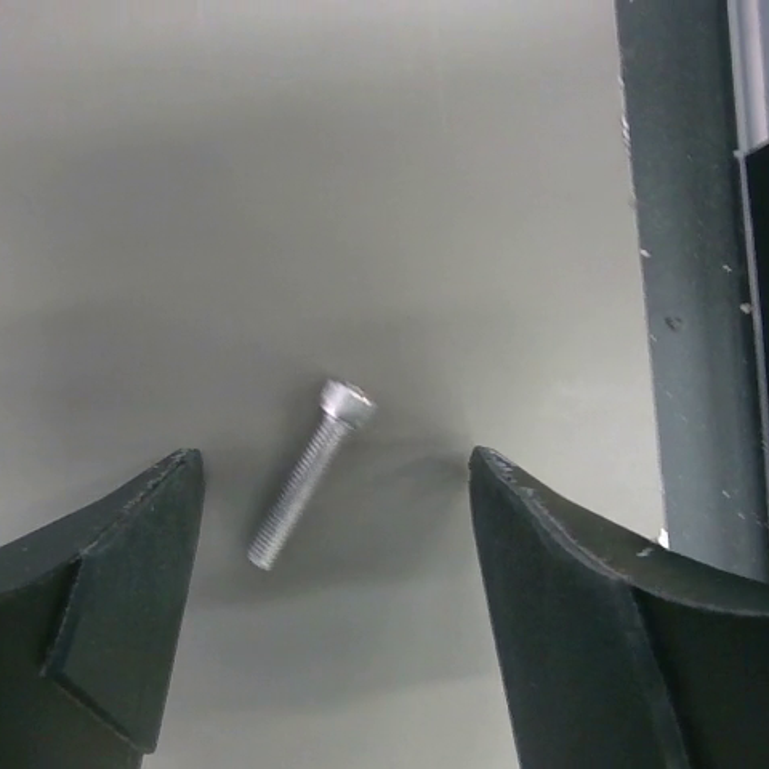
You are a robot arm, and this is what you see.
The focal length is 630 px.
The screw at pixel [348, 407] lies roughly 14mm from the fingertips.
